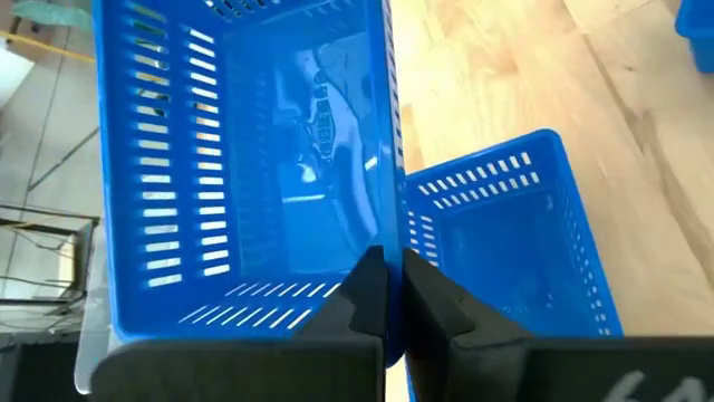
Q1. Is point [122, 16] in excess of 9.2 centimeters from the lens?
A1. yes

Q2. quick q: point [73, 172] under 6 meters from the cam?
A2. yes

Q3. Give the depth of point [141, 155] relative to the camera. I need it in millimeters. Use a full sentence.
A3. The camera is separated from point [141, 155] by 150 millimeters.

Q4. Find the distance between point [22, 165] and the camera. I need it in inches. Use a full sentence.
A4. The depth of point [22, 165] is 130.6 inches.

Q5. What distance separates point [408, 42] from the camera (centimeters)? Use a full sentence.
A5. The camera is separated from point [408, 42] by 35.6 centimeters.

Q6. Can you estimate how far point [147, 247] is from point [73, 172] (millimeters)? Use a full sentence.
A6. A straight line from point [73, 172] to point [147, 247] would be 3973 millimeters long.

